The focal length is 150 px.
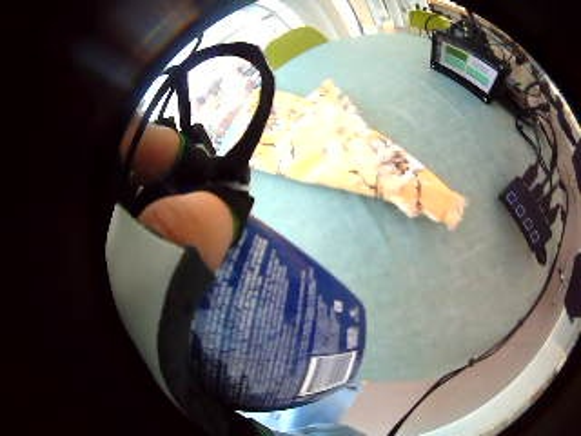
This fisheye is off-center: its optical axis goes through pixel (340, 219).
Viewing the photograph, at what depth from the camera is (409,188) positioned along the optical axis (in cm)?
12.8

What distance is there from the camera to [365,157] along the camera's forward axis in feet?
0.465

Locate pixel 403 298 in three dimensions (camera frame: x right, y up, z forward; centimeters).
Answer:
(7.4, -9.3, 14.9)

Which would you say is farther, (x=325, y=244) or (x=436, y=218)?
(x=325, y=244)

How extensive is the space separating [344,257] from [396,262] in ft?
0.207

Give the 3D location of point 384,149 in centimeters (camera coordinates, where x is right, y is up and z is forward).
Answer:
(4.4, 7.1, 13.7)

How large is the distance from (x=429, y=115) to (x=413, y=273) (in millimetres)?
210

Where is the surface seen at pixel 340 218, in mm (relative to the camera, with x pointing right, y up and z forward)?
(0, 1, 184)

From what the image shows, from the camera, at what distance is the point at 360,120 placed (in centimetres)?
14.0

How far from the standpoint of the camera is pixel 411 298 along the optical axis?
0.146 m

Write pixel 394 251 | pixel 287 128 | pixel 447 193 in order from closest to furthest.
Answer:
pixel 447 193 < pixel 394 251 < pixel 287 128

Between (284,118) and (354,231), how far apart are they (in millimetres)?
229

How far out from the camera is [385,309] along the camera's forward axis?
0.155 meters

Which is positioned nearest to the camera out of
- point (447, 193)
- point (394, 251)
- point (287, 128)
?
point (447, 193)

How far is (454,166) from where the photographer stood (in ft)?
0.449

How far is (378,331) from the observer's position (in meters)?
0.155

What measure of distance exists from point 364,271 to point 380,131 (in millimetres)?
180

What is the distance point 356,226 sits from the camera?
17.6 centimetres

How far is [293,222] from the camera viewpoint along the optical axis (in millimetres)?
211

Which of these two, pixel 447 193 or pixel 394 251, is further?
pixel 394 251

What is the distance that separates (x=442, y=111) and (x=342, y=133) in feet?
0.501

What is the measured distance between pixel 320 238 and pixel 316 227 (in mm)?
15

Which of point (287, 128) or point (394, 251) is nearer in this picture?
point (394, 251)
